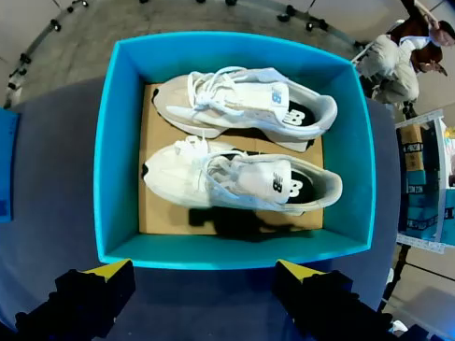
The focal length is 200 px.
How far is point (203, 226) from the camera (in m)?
0.338
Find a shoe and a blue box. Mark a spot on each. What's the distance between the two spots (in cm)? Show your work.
Shoe: pixel (196, 172), depth ≈ 24.9 cm
Blue box: pixel (152, 59), depth ≈ 25.2 cm
Gap across the image ≈ 19.8 cm
Depth gap = 25.2 - 24.9 = 0.3 cm
Straight-line distance = √(gap across the image² + depth gap²) = √(19.8² + 0.3²) = 19.8 cm
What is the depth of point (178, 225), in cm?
33.7
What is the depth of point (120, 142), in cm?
25.5
